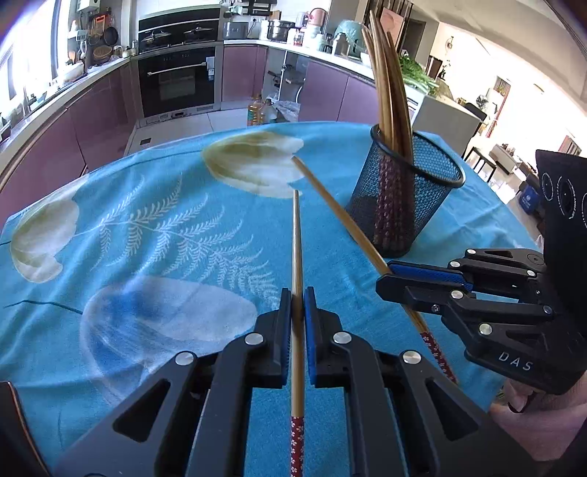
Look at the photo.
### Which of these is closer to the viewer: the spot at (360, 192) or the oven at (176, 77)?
spot at (360, 192)

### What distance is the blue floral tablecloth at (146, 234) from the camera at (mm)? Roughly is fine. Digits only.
171

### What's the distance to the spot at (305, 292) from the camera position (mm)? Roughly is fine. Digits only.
115

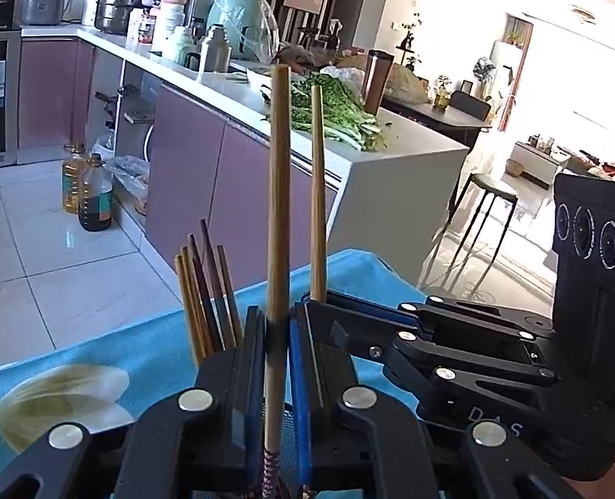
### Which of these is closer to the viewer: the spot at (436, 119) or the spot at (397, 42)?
spot at (436, 119)

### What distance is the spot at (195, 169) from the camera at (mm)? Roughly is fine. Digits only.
1215

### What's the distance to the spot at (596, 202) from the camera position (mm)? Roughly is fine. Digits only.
145

